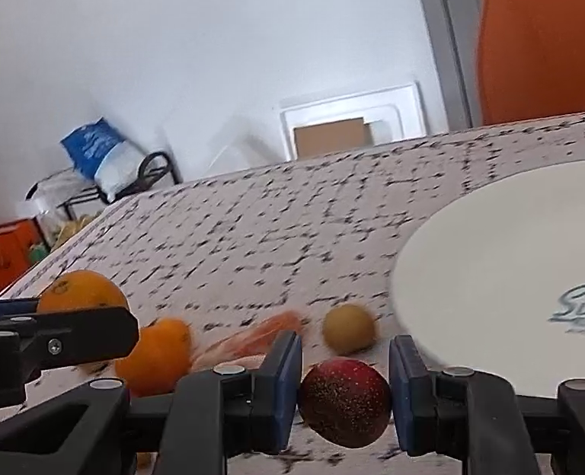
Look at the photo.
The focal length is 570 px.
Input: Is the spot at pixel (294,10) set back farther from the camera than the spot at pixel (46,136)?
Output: nope
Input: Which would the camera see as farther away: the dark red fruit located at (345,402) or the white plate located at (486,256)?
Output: white plate
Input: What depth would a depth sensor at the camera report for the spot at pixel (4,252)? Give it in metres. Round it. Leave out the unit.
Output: 2.37
